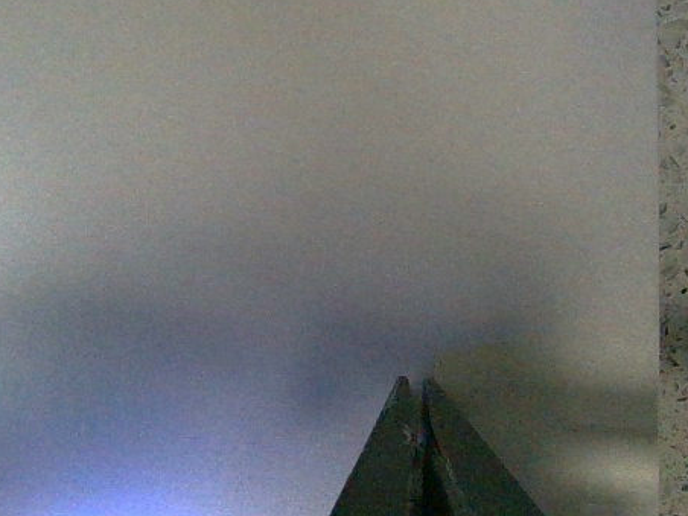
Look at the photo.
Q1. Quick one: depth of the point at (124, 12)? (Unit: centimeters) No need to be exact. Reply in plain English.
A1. The camera sees the point at (124, 12) at a depth of 12 centimeters.

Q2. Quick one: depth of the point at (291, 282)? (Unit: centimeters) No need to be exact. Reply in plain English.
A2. The camera sees the point at (291, 282) at a depth of 11 centimeters.

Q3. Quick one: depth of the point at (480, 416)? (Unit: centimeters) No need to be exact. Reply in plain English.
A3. The camera sees the point at (480, 416) at a depth of 10 centimeters.

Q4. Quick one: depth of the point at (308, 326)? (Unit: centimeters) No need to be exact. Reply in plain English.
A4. The camera sees the point at (308, 326) at a depth of 11 centimeters.

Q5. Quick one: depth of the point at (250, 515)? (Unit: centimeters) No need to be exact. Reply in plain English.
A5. The camera sees the point at (250, 515) at a depth of 11 centimeters.

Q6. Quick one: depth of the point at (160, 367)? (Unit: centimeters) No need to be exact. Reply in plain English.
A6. The camera sees the point at (160, 367) at a depth of 11 centimeters.

